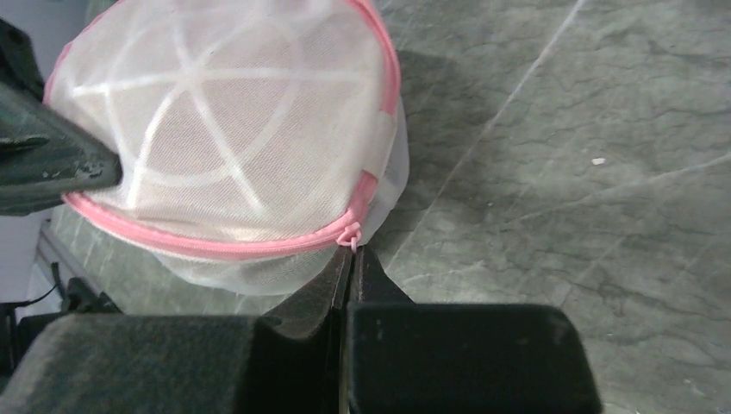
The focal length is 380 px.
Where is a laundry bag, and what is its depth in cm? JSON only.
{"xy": [234, 92], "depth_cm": 14.8}
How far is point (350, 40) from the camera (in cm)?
15.6
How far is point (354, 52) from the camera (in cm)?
15.4
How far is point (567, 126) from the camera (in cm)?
16.2
